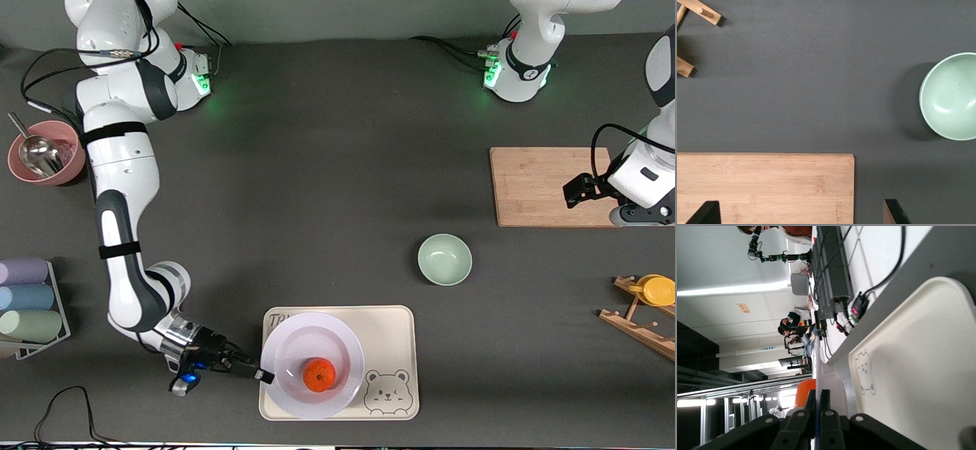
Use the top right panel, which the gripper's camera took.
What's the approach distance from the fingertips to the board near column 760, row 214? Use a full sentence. Projected onto the approach axis, the distance from the fingertips to the board near column 760, row 214 comes to 33.0 centimeters.
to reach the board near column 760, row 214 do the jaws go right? no
